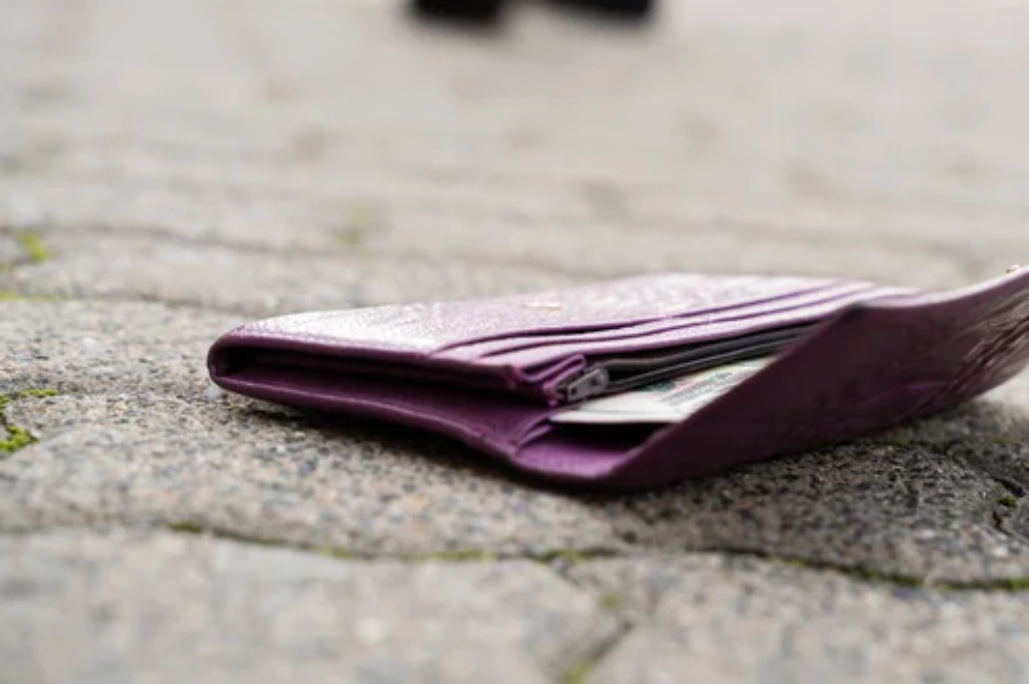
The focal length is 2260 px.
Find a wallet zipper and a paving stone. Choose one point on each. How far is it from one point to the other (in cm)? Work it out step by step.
Wallet zipper: pixel (671, 363), depth ~ 45.6 cm
Paving stone: pixel (851, 515), depth ~ 43.6 cm
Gap in the image plane ~ 4.4 cm
Depth gap = 45.6 - 43.6 = 2.0 cm
Straight-line distance = sqrt(gap in the image plane**2 + depth gap**2) = sqrt(4.4**2 + 2.0**2) = 4.8 cm
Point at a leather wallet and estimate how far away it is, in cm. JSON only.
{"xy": [664, 340], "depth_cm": 45.8}
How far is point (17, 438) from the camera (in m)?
0.436
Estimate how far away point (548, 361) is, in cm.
43.6
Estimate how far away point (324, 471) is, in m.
0.433
